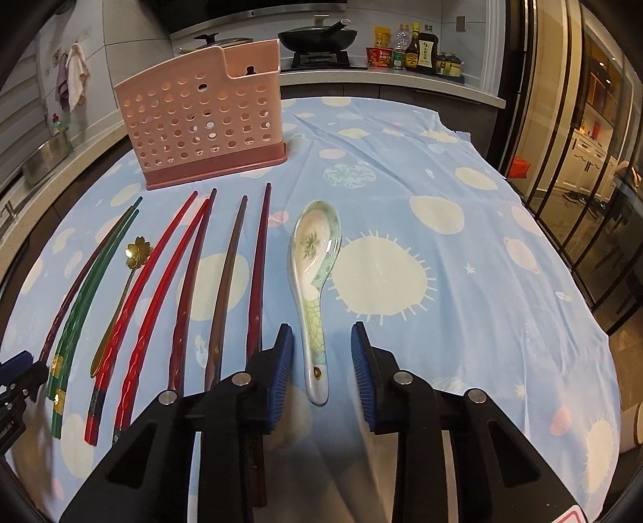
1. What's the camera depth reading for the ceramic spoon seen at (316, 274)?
14.8 centimeters.
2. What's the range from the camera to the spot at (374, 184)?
21.9 centimeters.
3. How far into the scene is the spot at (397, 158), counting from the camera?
25.8 centimeters.
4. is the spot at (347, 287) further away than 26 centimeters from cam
Nope.
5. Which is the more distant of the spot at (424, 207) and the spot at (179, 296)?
The spot at (424, 207).
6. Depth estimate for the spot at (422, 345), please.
12.0 centimeters.
